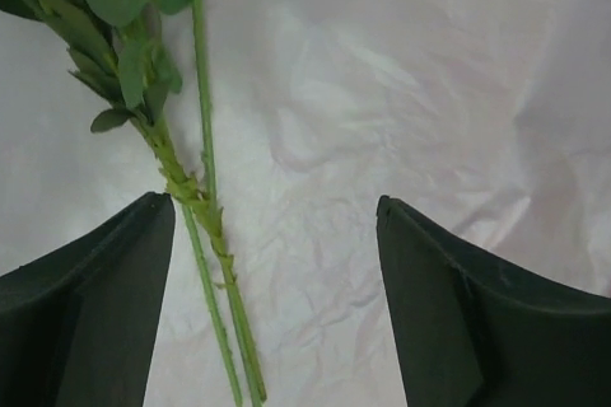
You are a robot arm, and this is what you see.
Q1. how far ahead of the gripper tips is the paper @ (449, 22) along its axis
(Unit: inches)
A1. about 6.1 in

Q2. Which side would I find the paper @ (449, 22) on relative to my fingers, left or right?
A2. right

